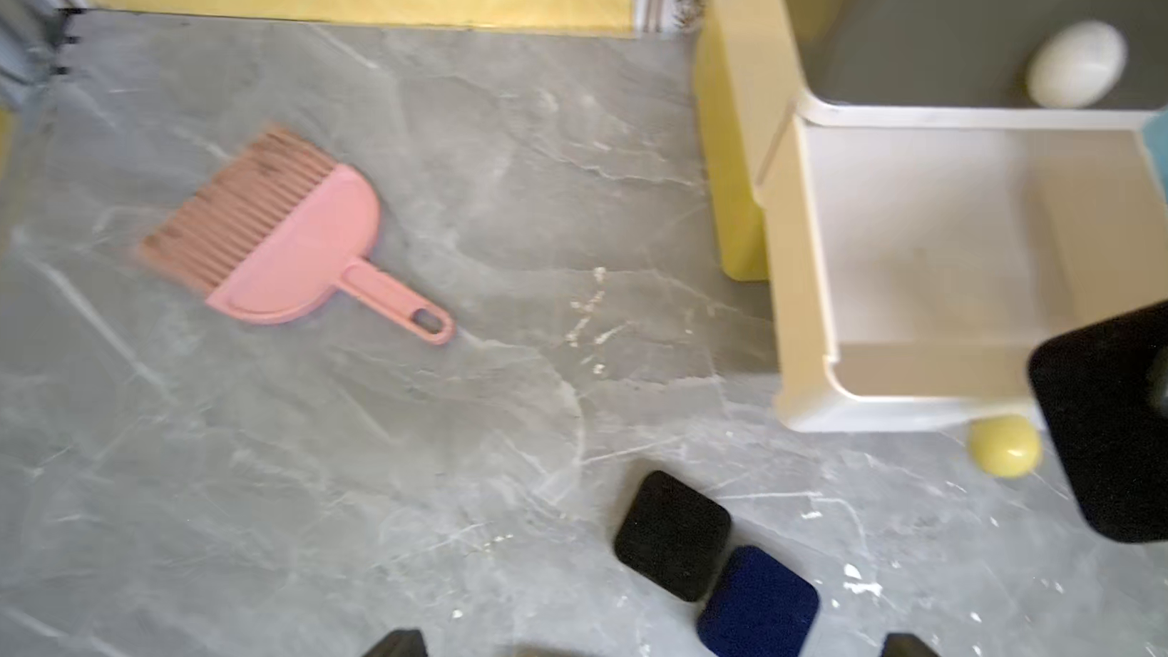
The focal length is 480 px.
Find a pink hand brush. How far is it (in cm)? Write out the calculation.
Position in the image: (271, 236)
Opposite edges: (206, 185), (433, 343)
Apparent span = sqrt((433 - 206)**2 + (343 - 185)**2) = 277 px
Actual span ~ 18.7 cm
Distance = focal length * actual span / apparent span = 480 * 18.7 / 277 = 32.4 cm
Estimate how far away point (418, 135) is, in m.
0.36
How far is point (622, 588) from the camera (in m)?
0.28
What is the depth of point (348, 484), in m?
0.28
